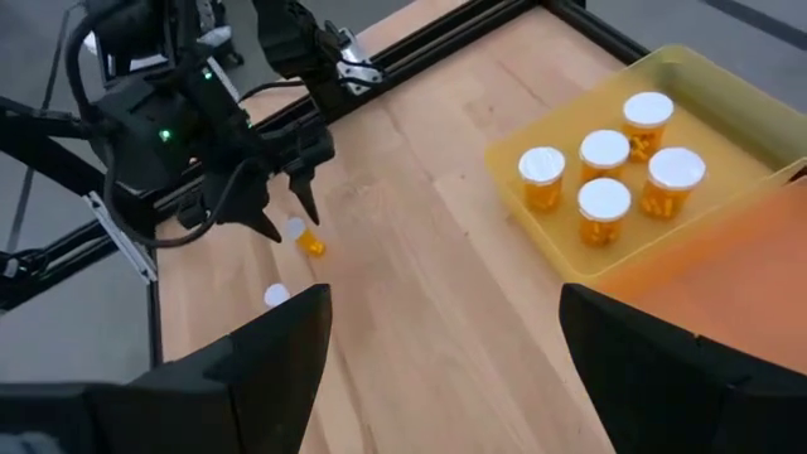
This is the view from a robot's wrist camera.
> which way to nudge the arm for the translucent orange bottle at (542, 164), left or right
right
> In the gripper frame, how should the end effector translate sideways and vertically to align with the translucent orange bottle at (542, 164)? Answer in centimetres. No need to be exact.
right 13 centimetres / down 3 centimetres
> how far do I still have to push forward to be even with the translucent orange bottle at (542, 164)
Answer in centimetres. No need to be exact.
approx. 32 centimetres
